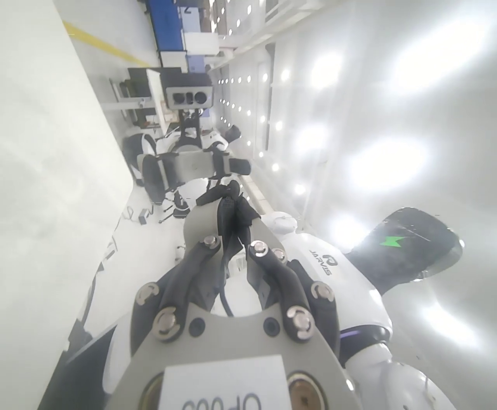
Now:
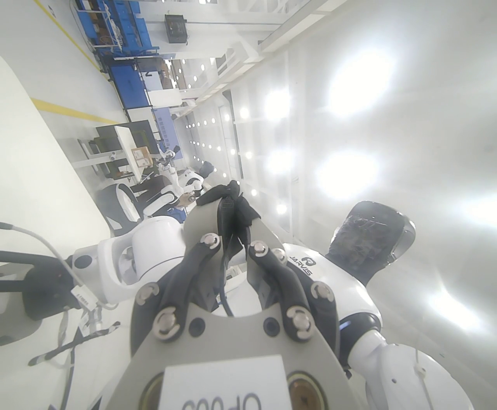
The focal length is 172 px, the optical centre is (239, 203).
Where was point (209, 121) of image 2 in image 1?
[244, 79]
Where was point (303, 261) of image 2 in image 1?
[324, 258]
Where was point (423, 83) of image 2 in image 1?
out of view
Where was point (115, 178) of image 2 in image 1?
[142, 126]
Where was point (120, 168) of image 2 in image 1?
[147, 118]
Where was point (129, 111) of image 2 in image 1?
[162, 53]
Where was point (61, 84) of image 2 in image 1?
[95, 11]
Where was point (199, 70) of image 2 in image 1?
[244, 13]
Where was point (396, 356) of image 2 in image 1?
[403, 377]
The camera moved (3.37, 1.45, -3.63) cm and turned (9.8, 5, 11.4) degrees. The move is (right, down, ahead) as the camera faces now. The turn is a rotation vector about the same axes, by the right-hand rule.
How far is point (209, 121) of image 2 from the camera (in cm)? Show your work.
In image 1: (244, 79)
Lens distortion: small
Corrected for the turn = (244, 79) rotated by (-9.8, -5, -11.4) degrees = (210, 121)
Disparity in x = 210 - 209 = 1 px, too small to triangulate
Estimated depth: about 733.6 cm
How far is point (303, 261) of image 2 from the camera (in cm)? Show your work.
In image 1: (324, 258)
Lens distortion: small
Corrected for the turn = (324, 258) rotated by (-9.8, -5, -11.4) degrees = (323, 272)
Disparity in x = 323 - 303 = 20 px
Pixels from centre = 323 - 239 = 84 px
Depth = (focal length * move right - pixels from centre * move ahead) / disparity = (172 * 3.37 - 84 * (-3.63)) / 20 = (579.64 - (-304.92)) / 20 = 884.56 / 20 = 44.2 cm
